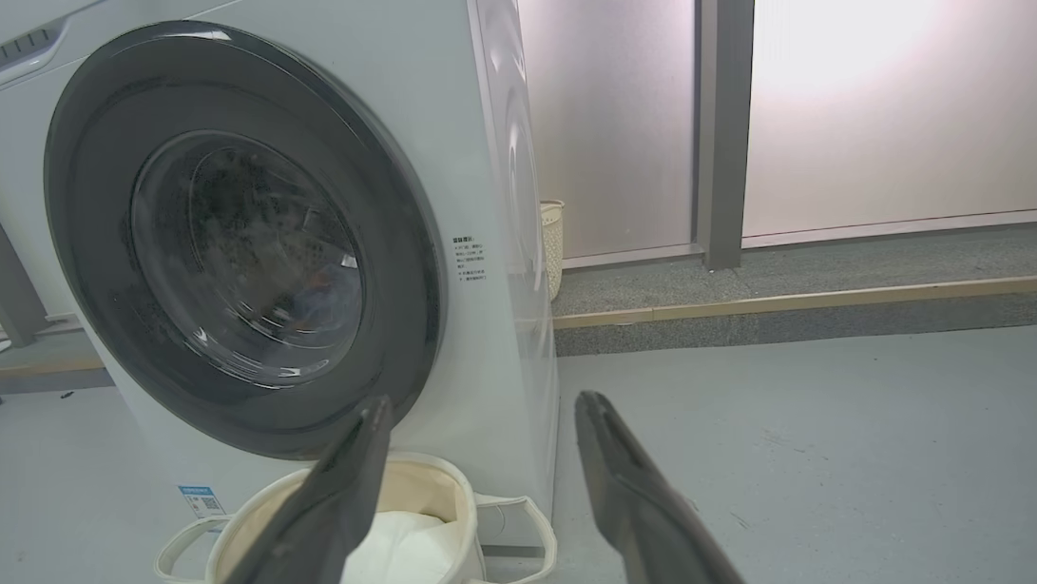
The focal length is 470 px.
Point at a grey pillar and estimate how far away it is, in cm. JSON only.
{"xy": [719, 133], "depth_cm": 110.6}
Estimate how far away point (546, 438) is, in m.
0.718
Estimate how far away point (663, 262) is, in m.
1.330
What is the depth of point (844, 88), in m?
1.102
